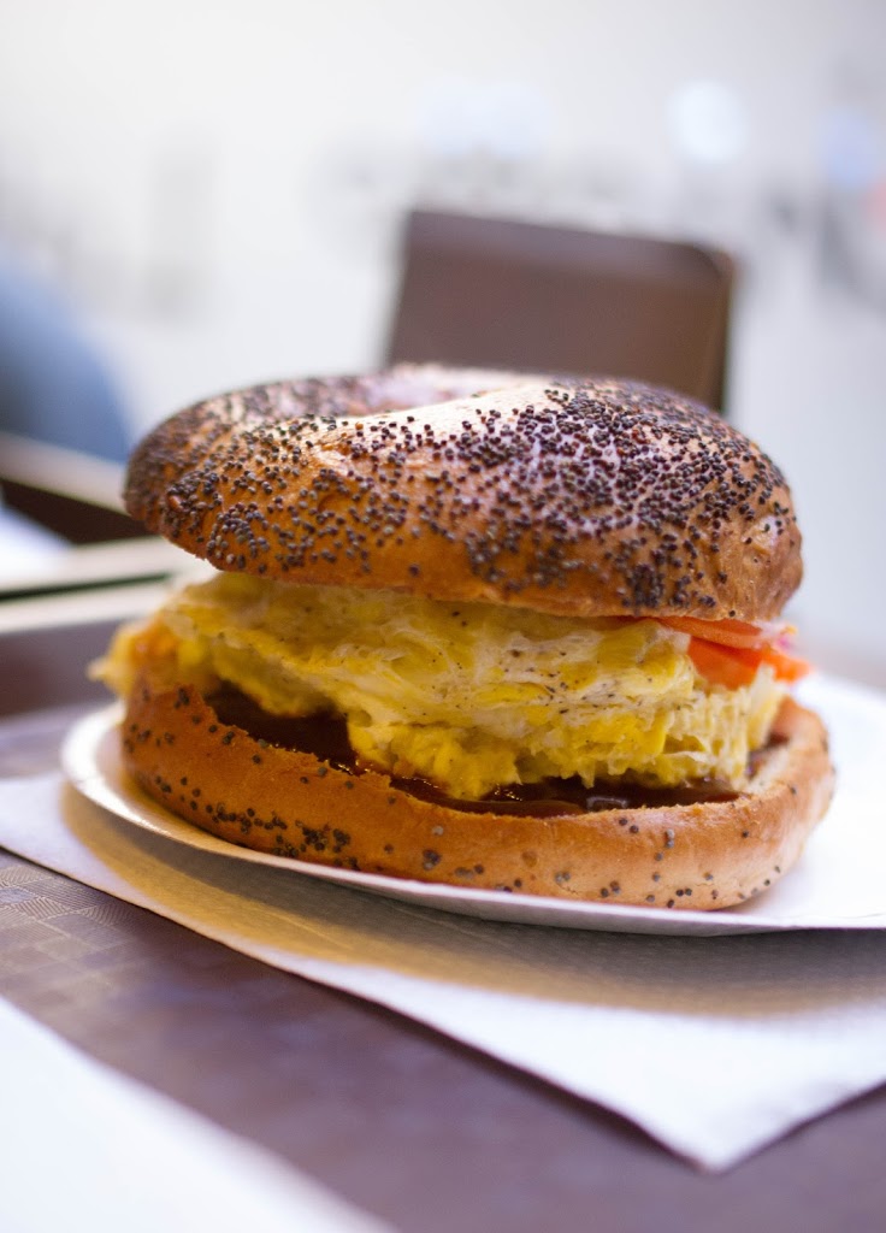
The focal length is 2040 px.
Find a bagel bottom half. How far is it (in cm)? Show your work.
Location: (472, 839)
Opposite edges: (133, 776), (802, 844)
Size in the image = √((802 - 133)² + (844 - 776)²) = 672 px
Actual size ≈ 10.9 cm
Distance from the camera = focal length × actual size / size in the image = 2040 × 10.9 / 672 = 33.1 cm
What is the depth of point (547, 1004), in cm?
30.5
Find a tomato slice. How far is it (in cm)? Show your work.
Location: (742, 662)
Opposite edges: (690, 659), (810, 667)
Size in the image = √((810 - 690)² + (667 - 659)²) = 120 px
Actual size ≈ 2.1 cm
Distance from the camera = focal length × actual size / size in the image = 2040 × 2.1 / 120 = 35.7 cm
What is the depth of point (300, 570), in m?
0.325
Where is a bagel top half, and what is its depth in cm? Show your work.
Location: (479, 494)
Opposite edges: (135, 464), (795, 523)
Size in the image = √((795 - 135)² + (523 - 464)²) = 663 px
Actual size ≈ 10.8 cm
Distance from the camera = focal length × actual size / size in the image = 2040 × 10.8 / 663 = 33.2 cm
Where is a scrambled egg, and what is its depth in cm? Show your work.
Location: (465, 682)
Opposite edges: (124, 632), (766, 731)
Size in the image = √((766 - 124)² + (731 - 632)²) = 650 px
Actual size ≈ 10.7 cm
Distance from the camera = focal length × actual size / size in the image = 2040 × 10.7 / 650 = 33.6 cm
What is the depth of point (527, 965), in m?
0.317
